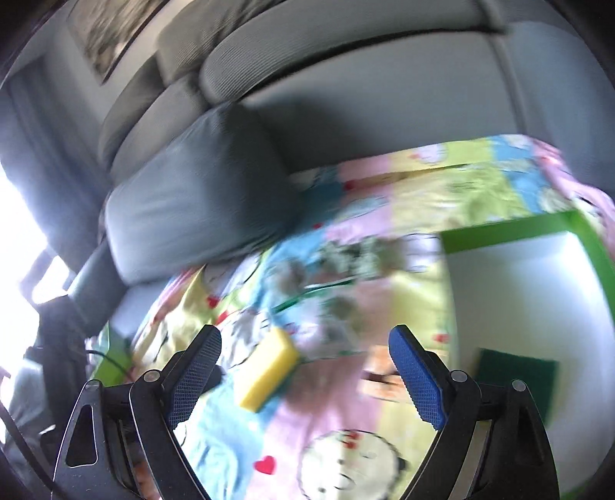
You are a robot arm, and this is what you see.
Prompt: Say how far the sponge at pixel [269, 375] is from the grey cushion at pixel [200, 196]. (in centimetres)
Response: 37.6 centimetres or so.

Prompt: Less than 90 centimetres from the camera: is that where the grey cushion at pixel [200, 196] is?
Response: Yes.

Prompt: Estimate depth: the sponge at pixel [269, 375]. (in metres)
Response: Close to 0.221 metres.

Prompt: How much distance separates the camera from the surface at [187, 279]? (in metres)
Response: Close to 0.523 metres.

